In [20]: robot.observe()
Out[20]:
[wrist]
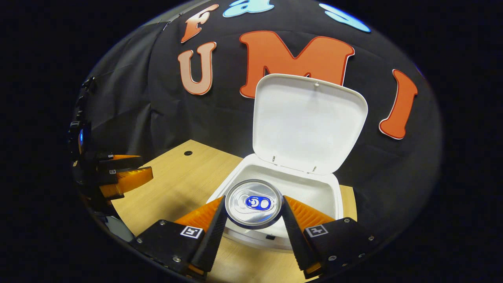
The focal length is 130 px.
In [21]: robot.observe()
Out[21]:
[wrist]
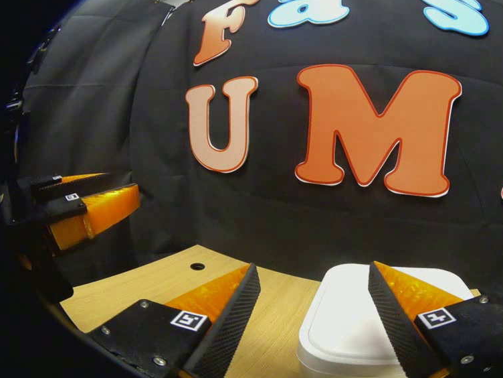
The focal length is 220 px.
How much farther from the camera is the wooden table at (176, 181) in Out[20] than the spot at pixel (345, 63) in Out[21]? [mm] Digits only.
165

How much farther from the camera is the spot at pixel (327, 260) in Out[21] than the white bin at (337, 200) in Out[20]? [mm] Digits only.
338

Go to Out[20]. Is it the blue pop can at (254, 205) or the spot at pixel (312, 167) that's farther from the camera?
spot at pixel (312, 167)

